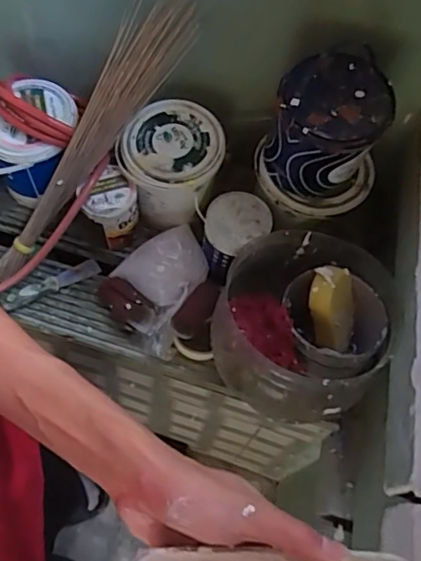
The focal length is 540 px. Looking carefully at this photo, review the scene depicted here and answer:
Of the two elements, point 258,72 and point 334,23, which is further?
point 258,72

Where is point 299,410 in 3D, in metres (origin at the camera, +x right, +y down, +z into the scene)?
(0.111, 0.170, 0.820)

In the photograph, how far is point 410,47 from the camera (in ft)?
2.687

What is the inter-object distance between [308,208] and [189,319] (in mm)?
259

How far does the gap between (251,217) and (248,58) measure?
268 mm

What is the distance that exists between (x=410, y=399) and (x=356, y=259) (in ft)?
0.711

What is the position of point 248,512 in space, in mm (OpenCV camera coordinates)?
(16, 125, 335)

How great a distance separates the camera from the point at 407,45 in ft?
2.680

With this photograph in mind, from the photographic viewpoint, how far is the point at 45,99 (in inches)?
35.54

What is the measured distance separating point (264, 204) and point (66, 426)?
62.3 cm

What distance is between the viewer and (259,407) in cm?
87.0

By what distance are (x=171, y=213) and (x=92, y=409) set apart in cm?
66.0

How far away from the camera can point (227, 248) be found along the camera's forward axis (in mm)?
899

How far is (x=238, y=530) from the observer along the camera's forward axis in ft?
1.098

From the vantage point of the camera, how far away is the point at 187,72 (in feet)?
3.054

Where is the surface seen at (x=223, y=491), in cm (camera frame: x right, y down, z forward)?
(0.3, 11.7, 33.9)

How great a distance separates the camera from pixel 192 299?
36.58 inches

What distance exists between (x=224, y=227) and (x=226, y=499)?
1.963 feet

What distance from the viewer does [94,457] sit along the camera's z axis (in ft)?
1.164
